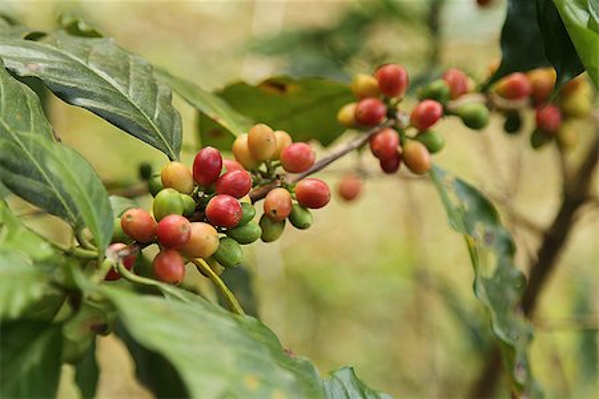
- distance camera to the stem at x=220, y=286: 0.48m.
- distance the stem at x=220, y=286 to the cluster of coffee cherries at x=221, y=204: 0.03m.
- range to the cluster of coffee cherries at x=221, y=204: 0.47m.
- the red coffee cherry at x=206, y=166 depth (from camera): 0.49m.
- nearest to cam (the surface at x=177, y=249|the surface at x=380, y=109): The surface at x=177, y=249.
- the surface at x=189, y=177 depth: 0.49m.
